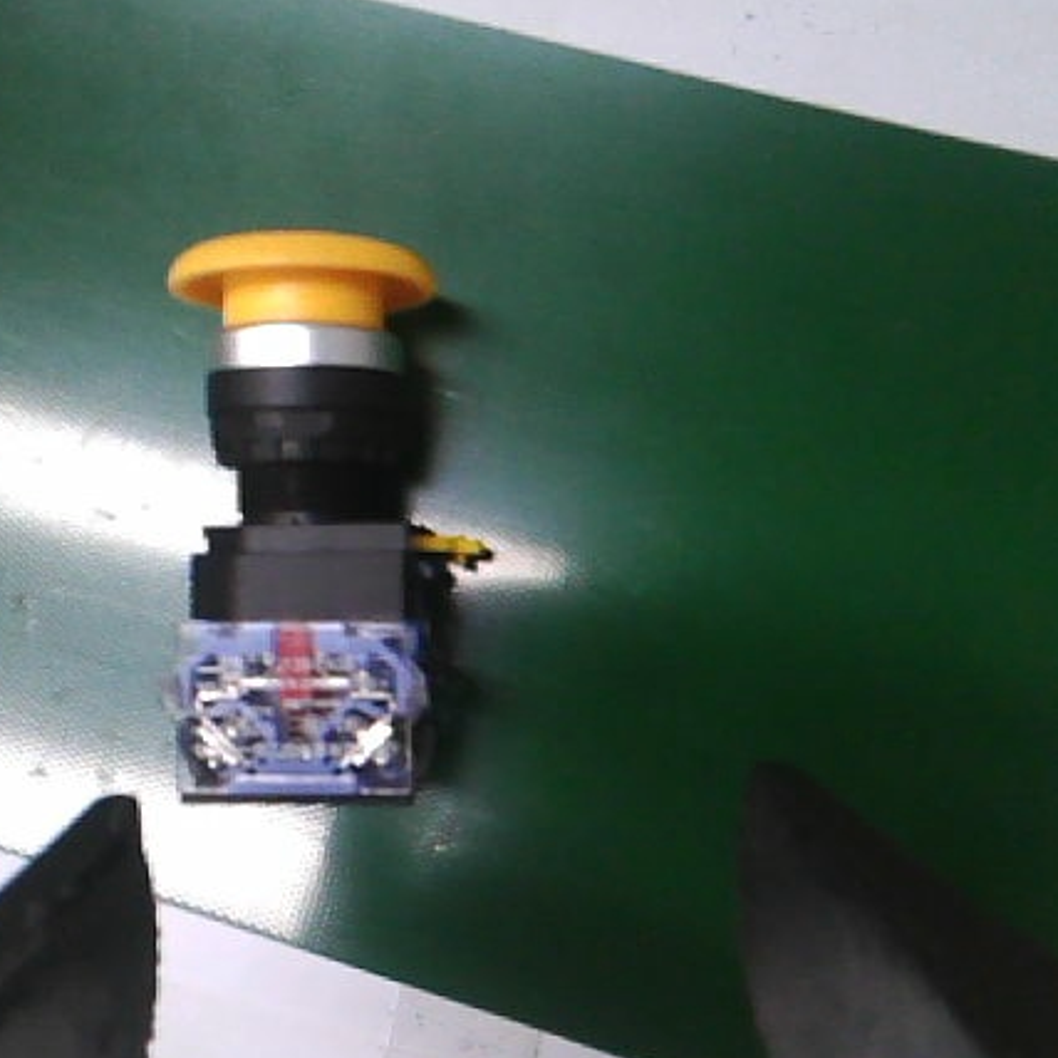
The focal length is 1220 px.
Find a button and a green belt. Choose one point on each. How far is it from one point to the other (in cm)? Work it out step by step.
Button: pixel (301, 573), depth ≈ 15.8 cm
Green belt: pixel (833, 472), depth ≈ 18.8 cm
Offset across the image ≈ 8.0 cm
Depth offset = 18.8 − 15.8 = 3.0 cm
Total distance = √(offset across the image² + depth offset²) = √(8.0² + 3.0²) = 8.5 cm
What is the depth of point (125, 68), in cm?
20.3
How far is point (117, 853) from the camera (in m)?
0.101
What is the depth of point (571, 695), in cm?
18.9
